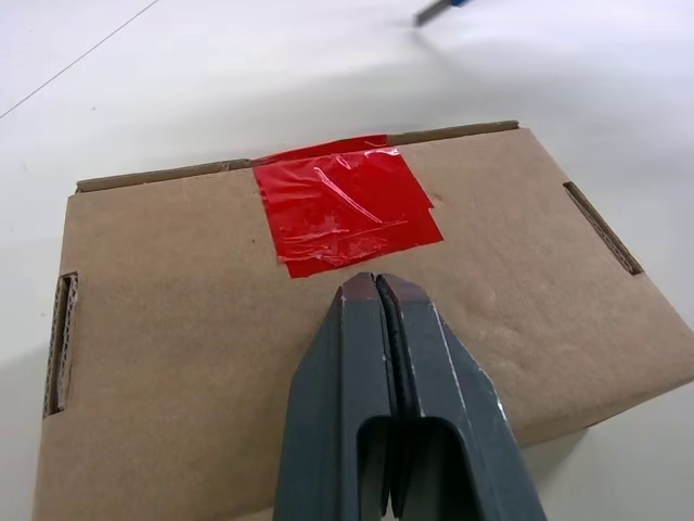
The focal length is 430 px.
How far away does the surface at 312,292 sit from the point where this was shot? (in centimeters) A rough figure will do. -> 10 centimeters.
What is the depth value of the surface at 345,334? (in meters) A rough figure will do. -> 0.07 meters.
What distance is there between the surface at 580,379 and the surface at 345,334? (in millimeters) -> 58 millimeters.
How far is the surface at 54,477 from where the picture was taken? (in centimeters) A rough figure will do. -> 8 centimeters.
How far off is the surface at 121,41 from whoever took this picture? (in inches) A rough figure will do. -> 11 inches.
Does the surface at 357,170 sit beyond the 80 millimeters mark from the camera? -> Yes.
